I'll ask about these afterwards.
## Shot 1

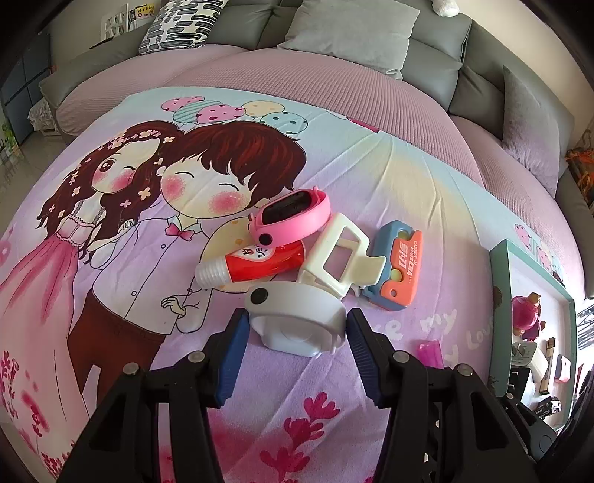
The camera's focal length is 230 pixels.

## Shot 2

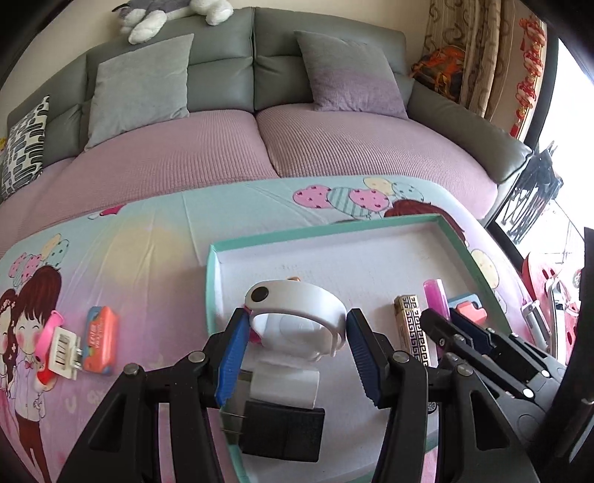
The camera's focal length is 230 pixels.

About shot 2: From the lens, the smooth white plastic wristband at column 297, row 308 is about 105mm away.
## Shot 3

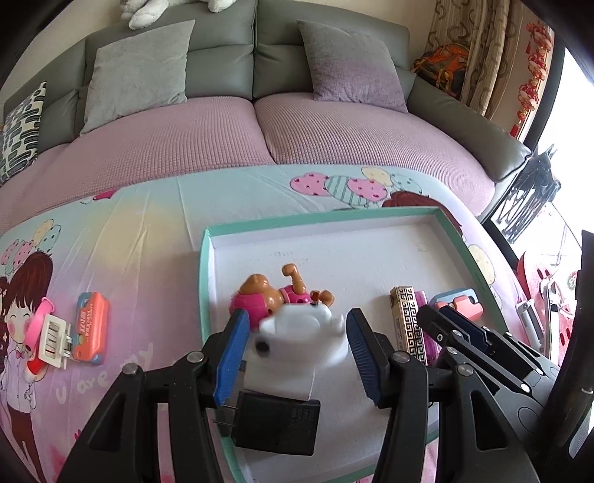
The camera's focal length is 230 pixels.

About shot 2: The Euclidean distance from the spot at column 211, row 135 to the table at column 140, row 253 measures 368mm.
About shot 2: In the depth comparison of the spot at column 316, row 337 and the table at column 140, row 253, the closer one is the spot at column 316, row 337.
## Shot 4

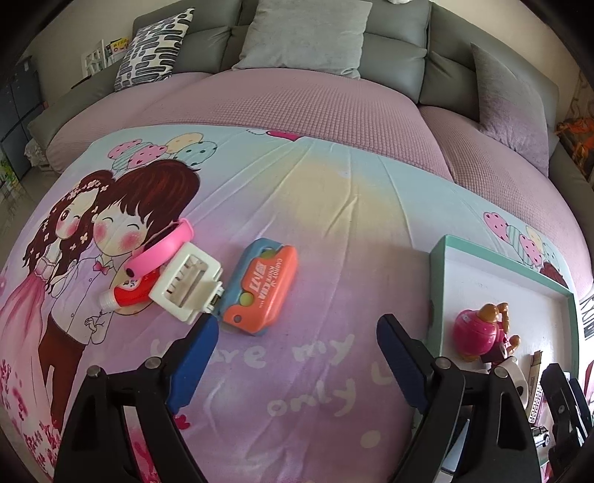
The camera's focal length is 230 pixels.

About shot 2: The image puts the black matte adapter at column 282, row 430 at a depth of 114mm.
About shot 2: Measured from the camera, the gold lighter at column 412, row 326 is 179mm away.
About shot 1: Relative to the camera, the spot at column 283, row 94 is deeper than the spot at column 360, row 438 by 208mm.
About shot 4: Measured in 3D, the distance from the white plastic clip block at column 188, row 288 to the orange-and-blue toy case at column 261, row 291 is 54mm.
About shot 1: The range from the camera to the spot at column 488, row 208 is 246mm.
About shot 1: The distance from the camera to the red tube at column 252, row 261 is 143mm.
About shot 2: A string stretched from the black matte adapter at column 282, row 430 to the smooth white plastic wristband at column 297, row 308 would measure 87mm.
